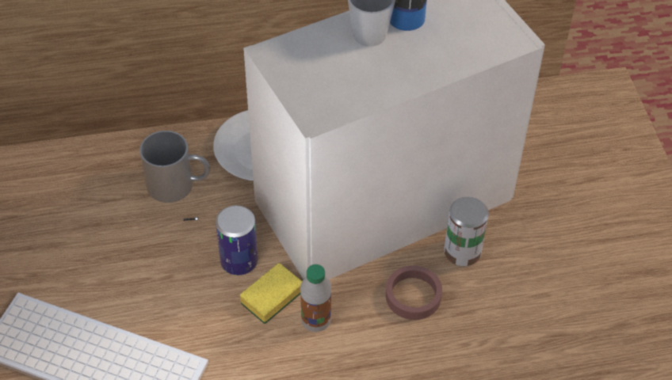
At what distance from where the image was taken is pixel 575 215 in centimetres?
212.1

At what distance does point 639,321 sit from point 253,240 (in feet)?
2.192

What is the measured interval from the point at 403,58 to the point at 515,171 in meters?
0.375

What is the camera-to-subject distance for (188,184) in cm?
212.7

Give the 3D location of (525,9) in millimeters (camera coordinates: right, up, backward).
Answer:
(423, 406, -2616)

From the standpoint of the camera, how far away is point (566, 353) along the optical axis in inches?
76.46

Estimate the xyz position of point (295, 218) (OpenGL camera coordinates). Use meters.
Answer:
(-0.066, -0.048, -1.925)

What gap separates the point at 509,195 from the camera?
6.972 feet

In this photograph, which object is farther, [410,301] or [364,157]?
[410,301]

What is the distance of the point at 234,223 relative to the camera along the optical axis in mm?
1951

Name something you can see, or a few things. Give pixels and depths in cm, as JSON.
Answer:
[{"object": "keyboard", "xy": [84, 347], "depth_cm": 192.4}]

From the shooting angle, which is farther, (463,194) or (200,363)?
(463,194)

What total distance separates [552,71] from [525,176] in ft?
2.269

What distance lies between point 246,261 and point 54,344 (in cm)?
34.6

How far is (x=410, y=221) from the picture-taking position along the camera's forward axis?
6.631ft

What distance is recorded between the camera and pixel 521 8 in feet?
8.570

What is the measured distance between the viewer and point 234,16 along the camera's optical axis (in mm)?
2476

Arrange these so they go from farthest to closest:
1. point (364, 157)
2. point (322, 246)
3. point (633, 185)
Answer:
point (633, 185) → point (322, 246) → point (364, 157)
